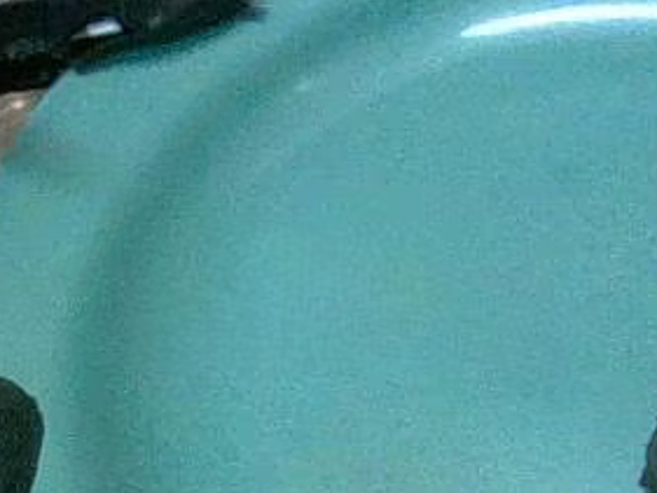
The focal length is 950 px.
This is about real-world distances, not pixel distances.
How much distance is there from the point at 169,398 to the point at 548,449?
0.211ft

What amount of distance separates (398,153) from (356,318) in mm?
41

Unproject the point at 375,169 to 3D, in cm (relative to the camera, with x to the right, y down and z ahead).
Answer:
(0.9, -1.5, 19.4)

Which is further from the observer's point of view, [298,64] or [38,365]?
[298,64]

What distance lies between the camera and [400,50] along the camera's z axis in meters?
0.210

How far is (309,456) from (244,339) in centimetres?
2.9

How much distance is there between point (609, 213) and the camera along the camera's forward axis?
174 mm

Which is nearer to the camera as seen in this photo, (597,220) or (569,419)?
(569,419)

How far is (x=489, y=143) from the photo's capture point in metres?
0.191

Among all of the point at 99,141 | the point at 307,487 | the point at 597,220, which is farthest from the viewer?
the point at 99,141

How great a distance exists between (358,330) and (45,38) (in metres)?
0.099

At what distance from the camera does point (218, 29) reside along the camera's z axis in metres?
0.218

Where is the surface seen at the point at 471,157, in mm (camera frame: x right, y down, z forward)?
(28, -17, 190)

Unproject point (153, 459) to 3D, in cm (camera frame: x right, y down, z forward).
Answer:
(-2.9, 3.5, 15.2)

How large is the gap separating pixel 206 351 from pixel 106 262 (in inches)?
1.10

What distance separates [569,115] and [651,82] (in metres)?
0.017

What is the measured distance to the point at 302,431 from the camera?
156 millimetres

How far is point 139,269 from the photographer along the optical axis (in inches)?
7.15

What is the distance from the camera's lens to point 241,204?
194 millimetres

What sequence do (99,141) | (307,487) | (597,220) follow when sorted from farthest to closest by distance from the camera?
(99,141) → (597,220) → (307,487)

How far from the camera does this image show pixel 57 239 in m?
0.182

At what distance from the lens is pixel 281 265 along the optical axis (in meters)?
0.183

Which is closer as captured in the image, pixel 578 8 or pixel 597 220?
pixel 597 220
